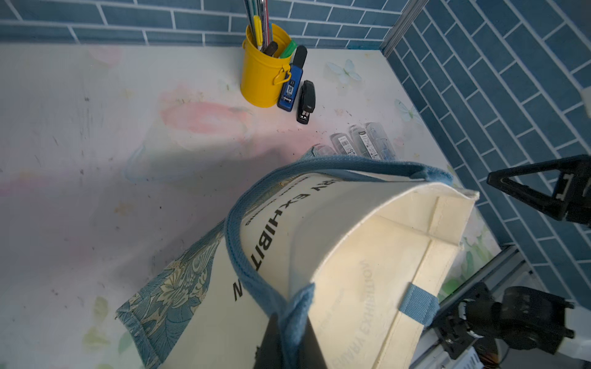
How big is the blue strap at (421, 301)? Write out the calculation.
Actual size ≈ 3.3 cm
Opposite edges: (412, 318), (427, 291)
Size in pixels = sqrt((427 - 412)^2 + (318 - 291)^2) = 31 px
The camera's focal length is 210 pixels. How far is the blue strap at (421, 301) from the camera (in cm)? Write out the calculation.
Depth = focal length * actual size / size in pixels = 210 * 3.3 / 31 = 22.4 cm
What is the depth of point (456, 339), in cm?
40.5
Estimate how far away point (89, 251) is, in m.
0.293
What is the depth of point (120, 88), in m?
0.388
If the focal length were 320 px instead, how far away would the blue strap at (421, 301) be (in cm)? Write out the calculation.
Depth = focal length * actual size / size in pixels = 320 * 3.3 / 31 = 34.1 cm
